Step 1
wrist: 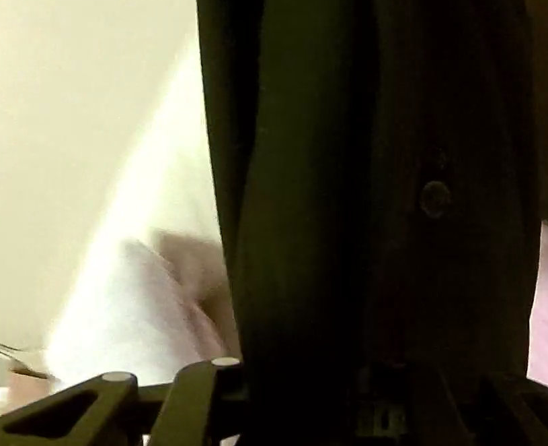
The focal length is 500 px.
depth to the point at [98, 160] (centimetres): 87.3
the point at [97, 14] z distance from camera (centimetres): 69.5
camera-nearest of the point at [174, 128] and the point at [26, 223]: point at [174, 128]
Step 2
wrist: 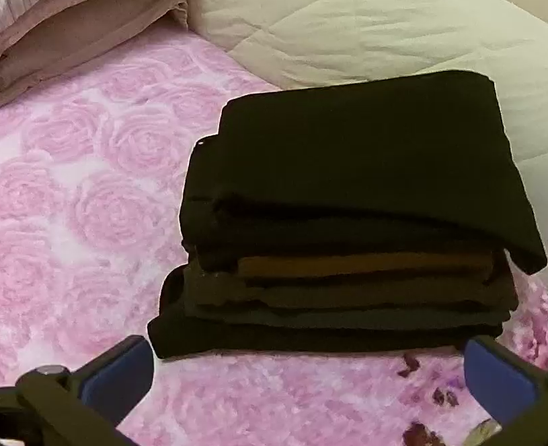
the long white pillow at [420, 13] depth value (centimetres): 67.4
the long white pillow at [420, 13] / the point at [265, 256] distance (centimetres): 46.0
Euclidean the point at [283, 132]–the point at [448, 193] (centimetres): 18.3
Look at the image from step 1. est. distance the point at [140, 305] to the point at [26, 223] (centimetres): 41.8
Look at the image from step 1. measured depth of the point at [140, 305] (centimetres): 68.5
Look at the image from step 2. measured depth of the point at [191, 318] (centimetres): 49.2
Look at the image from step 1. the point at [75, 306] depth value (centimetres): 100.3
